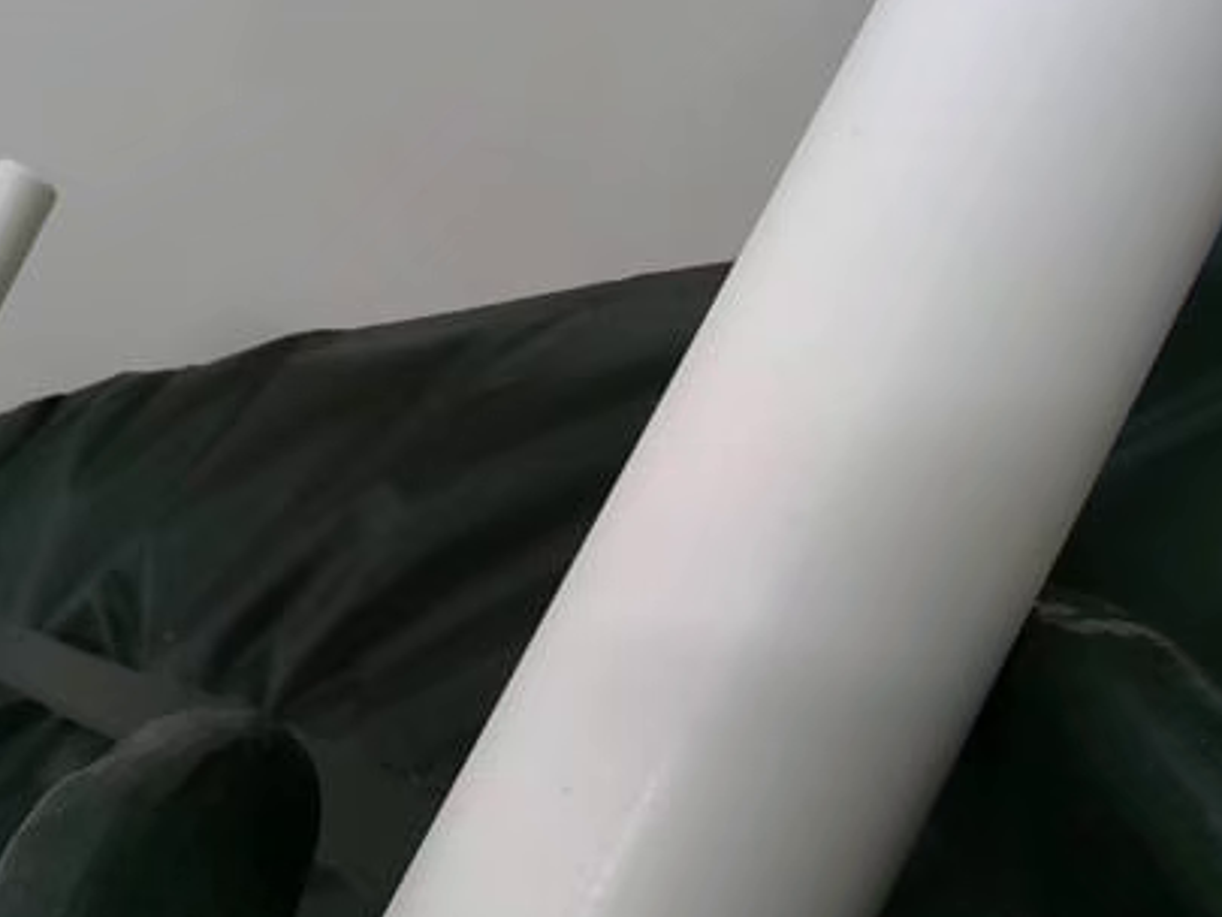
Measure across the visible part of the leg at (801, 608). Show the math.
Physical size ≈ 3.0 cm
Edges: (604, 508), (983, 701)
Size in pixels = sqrt((983 - 604)^2 + (701 - 508)^2) = 425 px
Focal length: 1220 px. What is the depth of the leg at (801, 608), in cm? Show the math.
Distance from the camera = focal length * physical size / size in pixels = 1220 * 3.0 / 425 = 8.6 cm
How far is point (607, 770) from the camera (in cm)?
7.9
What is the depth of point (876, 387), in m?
0.08
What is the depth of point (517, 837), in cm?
8.1
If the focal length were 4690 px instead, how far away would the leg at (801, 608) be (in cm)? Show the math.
Distance from the camera = focal length * physical size / size in pixels = 4690 * 3.0 / 425 = 33.1 cm
